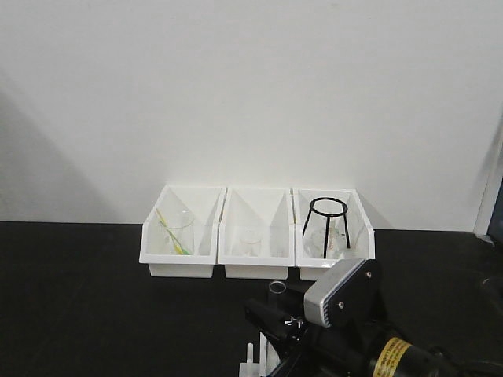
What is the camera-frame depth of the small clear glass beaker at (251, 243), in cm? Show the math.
True size ≈ 5.0 cm
Edge pixels: (240, 243), (262, 243)
Apparent size = 262 - 240 = 22 px
Focal length ≈ 390 px
Distance from the camera = focal length * true size / apparent size = 390 * 5.0 / 22 = 88.6 cm
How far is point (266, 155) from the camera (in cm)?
92.4
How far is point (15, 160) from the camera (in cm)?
95.1
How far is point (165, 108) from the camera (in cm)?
88.6
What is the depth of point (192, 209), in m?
0.972
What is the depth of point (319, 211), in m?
0.954
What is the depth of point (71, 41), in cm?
83.5
